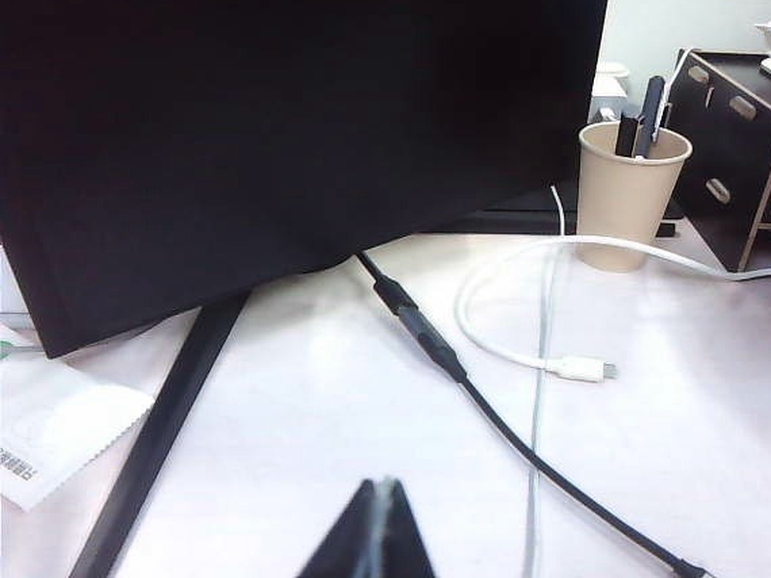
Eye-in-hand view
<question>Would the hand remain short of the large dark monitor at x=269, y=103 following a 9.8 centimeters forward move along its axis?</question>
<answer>Yes</answer>
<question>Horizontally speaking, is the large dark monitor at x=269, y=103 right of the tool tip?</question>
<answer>No</answer>
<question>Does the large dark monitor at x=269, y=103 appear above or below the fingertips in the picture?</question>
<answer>Above</answer>
